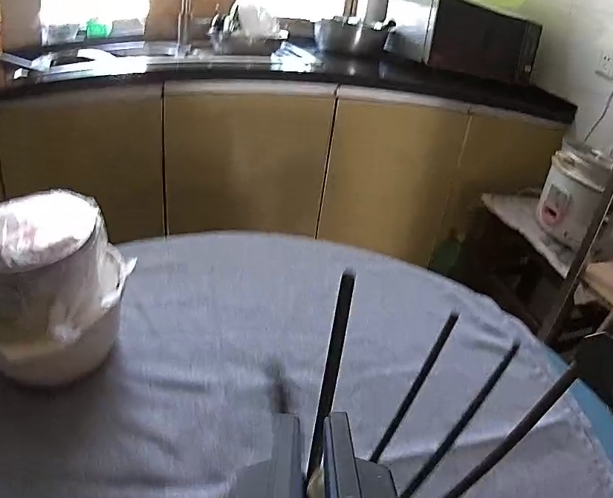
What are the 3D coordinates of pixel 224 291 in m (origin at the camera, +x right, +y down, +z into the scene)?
(-0.103, 0.053, 0.566)

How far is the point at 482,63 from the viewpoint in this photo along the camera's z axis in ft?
4.385

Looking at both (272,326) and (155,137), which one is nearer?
(272,326)

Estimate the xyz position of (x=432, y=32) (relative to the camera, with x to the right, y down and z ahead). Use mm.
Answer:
(377, -669, 1244)

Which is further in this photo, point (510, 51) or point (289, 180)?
point (510, 51)

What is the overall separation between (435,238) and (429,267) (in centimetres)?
11.8

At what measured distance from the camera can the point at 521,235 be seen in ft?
3.769

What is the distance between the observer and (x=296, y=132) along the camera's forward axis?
44.48 inches

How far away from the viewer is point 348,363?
1.592ft

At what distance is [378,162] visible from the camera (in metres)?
1.237

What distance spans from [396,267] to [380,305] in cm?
9.8

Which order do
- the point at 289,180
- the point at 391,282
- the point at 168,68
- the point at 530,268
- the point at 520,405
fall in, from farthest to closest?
1. the point at 530,268
2. the point at 289,180
3. the point at 168,68
4. the point at 391,282
5. the point at 520,405

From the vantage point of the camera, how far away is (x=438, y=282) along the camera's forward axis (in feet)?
2.114

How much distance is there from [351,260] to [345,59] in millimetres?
844

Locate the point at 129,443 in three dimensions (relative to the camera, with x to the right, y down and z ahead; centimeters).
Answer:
(-16.0, 17.1, 36.1)

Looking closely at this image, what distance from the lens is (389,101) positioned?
3.789ft

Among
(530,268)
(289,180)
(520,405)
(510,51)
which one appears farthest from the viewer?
(530,268)

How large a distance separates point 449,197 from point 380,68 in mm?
444

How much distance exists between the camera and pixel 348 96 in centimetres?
111.6

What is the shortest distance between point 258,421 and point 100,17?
151.7 cm

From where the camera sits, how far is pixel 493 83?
136.5cm

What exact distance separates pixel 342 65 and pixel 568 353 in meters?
0.993

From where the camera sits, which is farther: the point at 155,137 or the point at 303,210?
the point at 303,210
